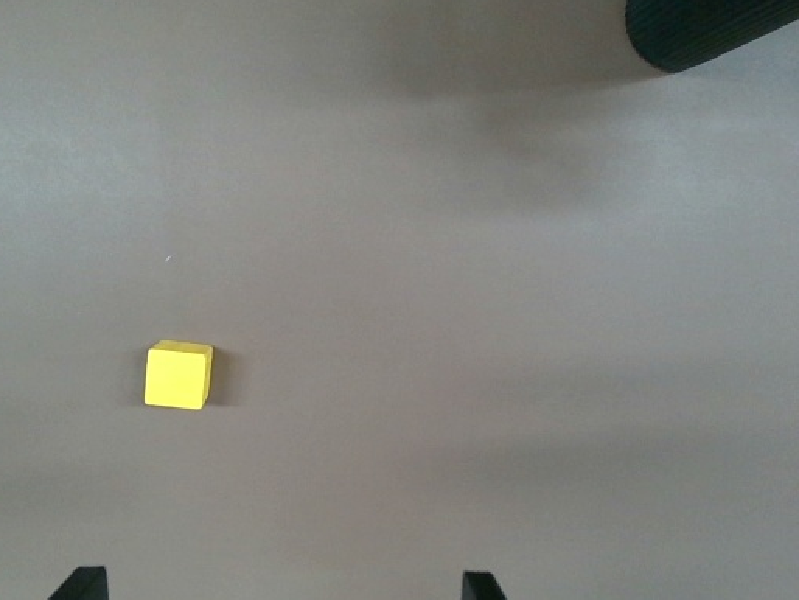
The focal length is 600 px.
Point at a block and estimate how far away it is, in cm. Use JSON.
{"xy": [177, 375], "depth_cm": 51.8}
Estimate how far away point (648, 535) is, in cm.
61.2
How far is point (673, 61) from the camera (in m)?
0.50
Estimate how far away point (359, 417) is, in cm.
57.9
